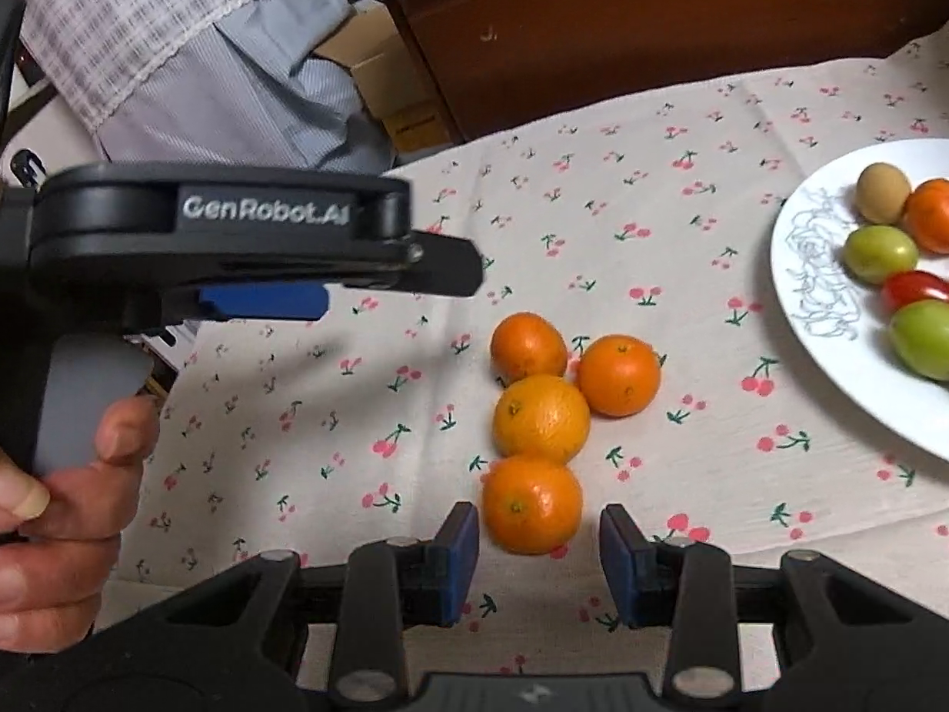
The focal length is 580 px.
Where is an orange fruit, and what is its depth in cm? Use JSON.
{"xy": [620, 369], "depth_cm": 19.7}
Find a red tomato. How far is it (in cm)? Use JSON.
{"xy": [910, 286], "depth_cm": 17.3}
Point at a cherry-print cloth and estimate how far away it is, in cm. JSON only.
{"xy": [628, 213], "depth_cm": 28.3}
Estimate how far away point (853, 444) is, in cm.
16.8
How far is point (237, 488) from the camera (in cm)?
25.7
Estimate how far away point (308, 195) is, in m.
0.106
